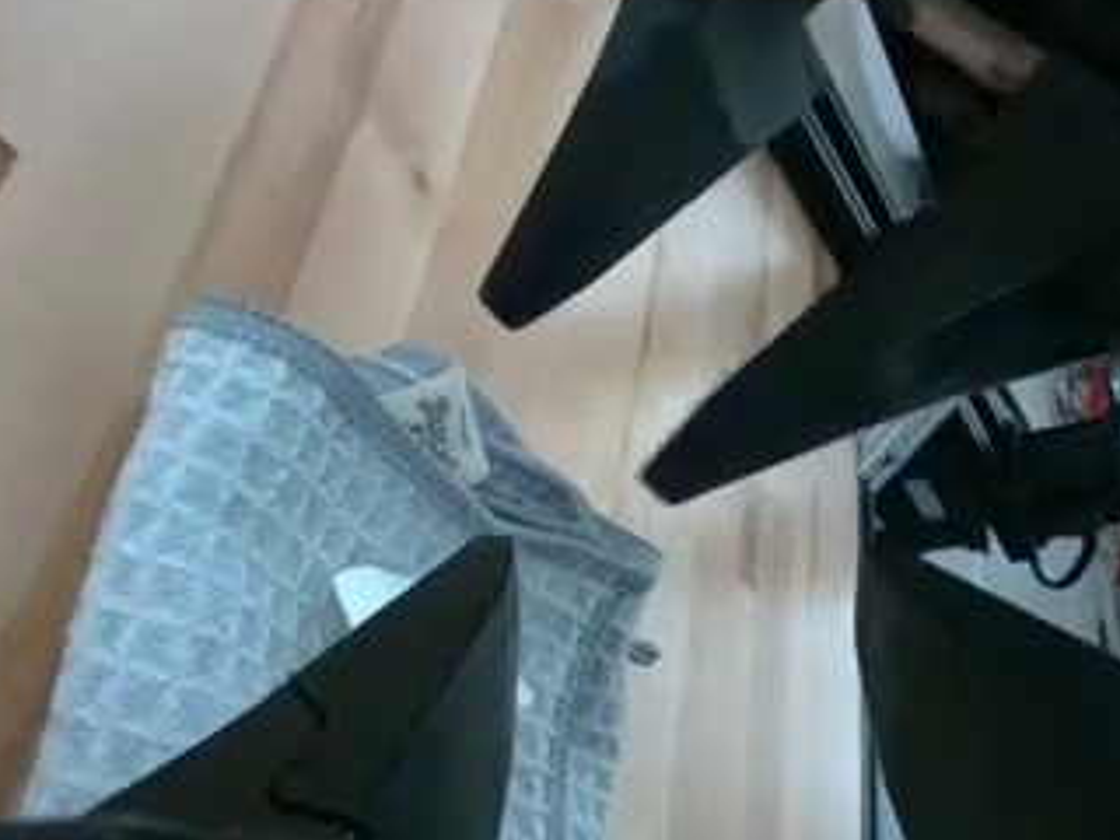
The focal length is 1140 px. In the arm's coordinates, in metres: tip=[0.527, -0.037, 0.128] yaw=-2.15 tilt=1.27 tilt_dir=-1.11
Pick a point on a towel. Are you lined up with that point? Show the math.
Towel: pixel (246, 593)
Where the gripper would land if it went straight down: (132, 734)
Error right in the picture ≈ 0.007 m
Error up in the picture ≈ 0.020 m
Picture right, in the arm's axes = (cos(yaw), sin(yaw)) = (cos(-2.15), sin(-2.15)) = (-0.547, -0.837)
Picture up, in the arm's axes = (-sin(yaw), cos(yaw)) = (0.837, -0.547)
Move = error right × picture right + error up × picture up = 0.007 × (-0.547, -0.837) + 0.020 × (0.837, -0.547) = (0.013, -0.017) m
Target = tip + move = (0.527, -0.037) + (0.013, -0.017) = (0.540, -0.054) m
Distance to move = √(0.013² + (-0.017)²) = 0.021 m
Lined up (within 0.02 m)? 0.021 ≥ 0.02, so no
